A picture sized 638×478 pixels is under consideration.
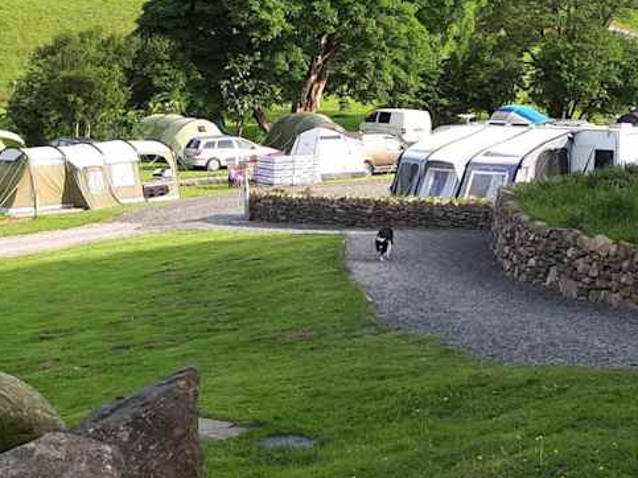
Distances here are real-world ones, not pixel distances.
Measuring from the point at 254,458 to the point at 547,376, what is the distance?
3872 mm

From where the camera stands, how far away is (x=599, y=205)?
21.7 meters

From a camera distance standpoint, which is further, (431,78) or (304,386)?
(431,78)

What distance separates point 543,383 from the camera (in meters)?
13.3

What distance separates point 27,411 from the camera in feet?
18.6

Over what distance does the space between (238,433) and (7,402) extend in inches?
286

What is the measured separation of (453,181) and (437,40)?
3321 cm

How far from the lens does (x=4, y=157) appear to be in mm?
38984

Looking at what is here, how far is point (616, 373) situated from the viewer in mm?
13862

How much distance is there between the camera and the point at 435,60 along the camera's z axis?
64.4m

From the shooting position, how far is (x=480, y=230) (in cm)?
2983

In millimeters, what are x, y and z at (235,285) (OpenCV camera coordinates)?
(-1650, 925, 23484)

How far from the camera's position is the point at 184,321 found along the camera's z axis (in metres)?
20.6

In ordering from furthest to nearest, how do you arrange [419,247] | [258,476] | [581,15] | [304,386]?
1. [581,15]
2. [419,247]
3. [304,386]
4. [258,476]

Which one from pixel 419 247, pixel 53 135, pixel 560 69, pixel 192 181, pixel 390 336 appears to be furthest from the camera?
pixel 560 69

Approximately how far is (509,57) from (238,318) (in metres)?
50.4

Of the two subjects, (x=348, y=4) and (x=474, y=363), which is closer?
(x=474, y=363)

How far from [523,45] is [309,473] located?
6624 centimetres

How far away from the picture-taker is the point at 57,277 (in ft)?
84.9

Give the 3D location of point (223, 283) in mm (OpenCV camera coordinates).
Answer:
(-1915, 886, 23848)

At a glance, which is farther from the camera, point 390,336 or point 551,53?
point 551,53

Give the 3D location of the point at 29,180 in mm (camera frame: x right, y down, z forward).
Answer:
(-9307, -1893, 37965)

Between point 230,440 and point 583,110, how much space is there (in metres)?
59.9
